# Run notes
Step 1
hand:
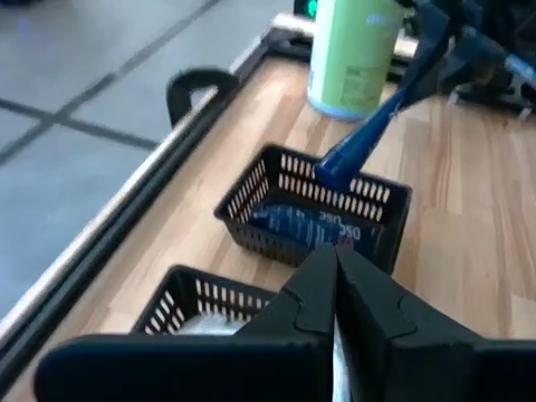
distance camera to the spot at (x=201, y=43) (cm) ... 260
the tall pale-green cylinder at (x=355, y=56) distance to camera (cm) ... 43
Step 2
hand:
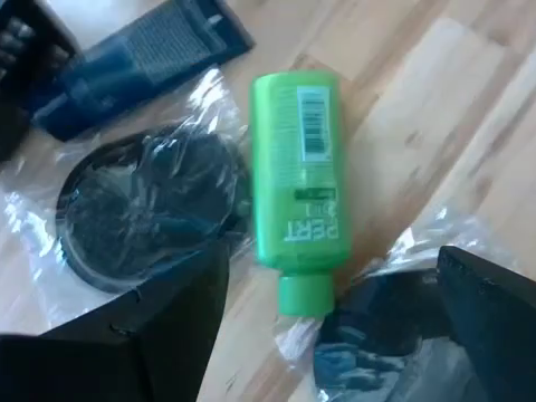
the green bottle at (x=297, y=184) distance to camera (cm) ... 14
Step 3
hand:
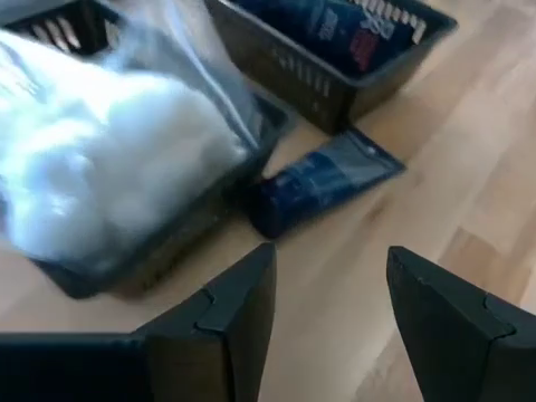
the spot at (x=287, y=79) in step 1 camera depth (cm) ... 57
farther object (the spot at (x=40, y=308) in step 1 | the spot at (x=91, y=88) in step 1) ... spot at (x=91, y=88) in step 1
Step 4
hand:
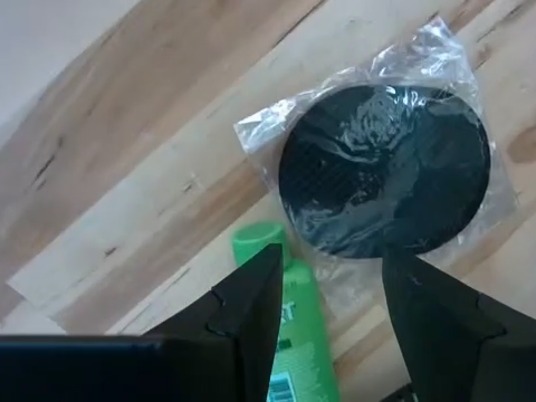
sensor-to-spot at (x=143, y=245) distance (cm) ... 16
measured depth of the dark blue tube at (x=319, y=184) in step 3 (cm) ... 18
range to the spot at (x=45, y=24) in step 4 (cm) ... 14
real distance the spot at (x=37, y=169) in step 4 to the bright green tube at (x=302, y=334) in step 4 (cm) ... 12
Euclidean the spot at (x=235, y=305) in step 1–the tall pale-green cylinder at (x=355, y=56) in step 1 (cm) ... 33
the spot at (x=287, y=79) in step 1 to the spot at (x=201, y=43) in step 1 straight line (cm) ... 228
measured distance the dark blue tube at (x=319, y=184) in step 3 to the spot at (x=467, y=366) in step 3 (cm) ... 13
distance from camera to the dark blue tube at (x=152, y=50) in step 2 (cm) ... 18
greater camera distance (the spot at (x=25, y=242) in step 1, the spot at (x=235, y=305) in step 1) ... spot at (x=25, y=242) in step 1
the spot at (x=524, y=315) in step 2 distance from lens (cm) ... 7
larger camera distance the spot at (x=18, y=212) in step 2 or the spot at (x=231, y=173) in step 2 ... spot at (x=18, y=212) in step 2
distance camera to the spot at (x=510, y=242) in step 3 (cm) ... 19
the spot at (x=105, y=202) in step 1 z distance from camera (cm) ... 156
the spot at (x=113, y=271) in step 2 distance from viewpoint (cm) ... 17
